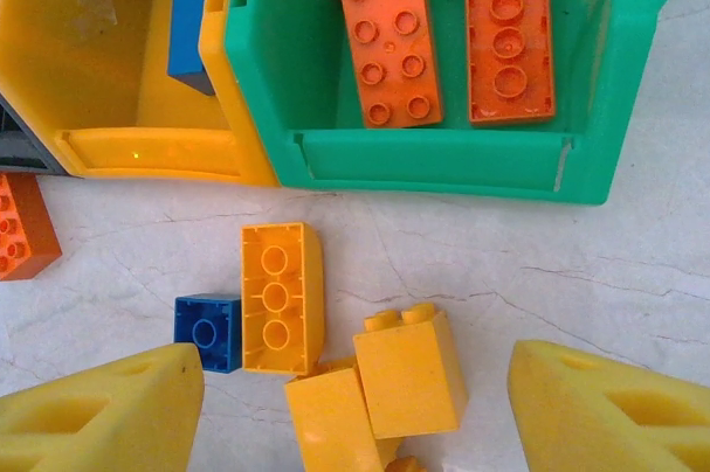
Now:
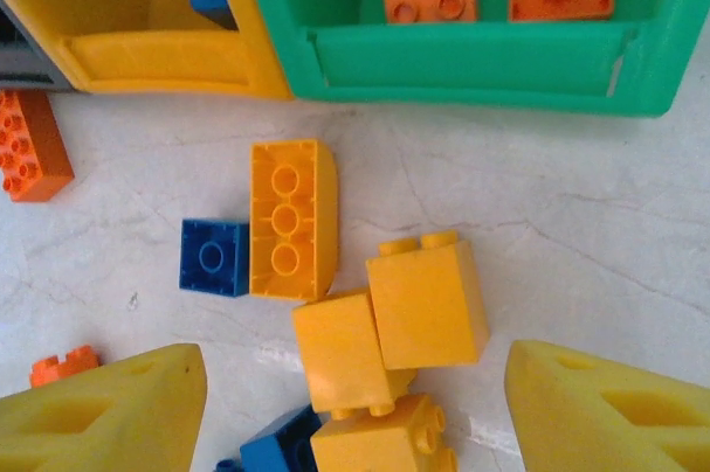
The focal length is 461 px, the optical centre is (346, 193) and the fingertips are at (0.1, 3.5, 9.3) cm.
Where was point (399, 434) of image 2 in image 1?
out of view
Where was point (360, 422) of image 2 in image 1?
out of view
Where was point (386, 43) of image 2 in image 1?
[365, 144]
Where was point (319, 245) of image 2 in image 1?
[308, 321]
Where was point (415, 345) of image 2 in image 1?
[401, 413]
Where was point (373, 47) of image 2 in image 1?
[353, 148]
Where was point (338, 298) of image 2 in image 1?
[328, 371]
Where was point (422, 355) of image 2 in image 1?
[408, 424]
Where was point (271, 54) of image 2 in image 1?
[261, 151]
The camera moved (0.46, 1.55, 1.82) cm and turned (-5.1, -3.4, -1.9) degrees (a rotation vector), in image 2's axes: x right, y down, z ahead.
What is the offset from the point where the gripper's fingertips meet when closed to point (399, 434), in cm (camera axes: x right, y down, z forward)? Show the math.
In image 1: out of view, so can't triangulate
Depth: about 15.4 cm
Right of the camera = (x - centre x) * depth / focal length = (399 - 346) * 15.4 / 461 = 1.8 cm
Down from the camera = (y - centre y) * depth / focal length = (434 - 193) * 15.4 / 461 = 8.1 cm
Offset = (right, down, depth) - fingertips = (1.8, 8.1, 15.4) - (0.1, 3.5, 9.3) = (1.7, 4.6, 6.1) cm
Would the fingertips close on that exact spot? no
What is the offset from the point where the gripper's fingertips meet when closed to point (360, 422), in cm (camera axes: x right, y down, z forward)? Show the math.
In image 1: out of view, so can't triangulate
Depth: about 16.6 cm
Right of the camera = (x - centre x) * depth / focal length = (360 - 346) * 16.6 / 461 = 0.5 cm
Down from the camera = (y - centre y) * depth / focal length = (422 - 193) * 16.6 / 461 = 8.2 cm
Offset = (right, down, depth) - fingertips = (0.5, 8.2, 16.6) - (0.1, 3.5, 9.3) = (0.4, 4.7, 7.3) cm
Would the fingertips close on that exact spot? no
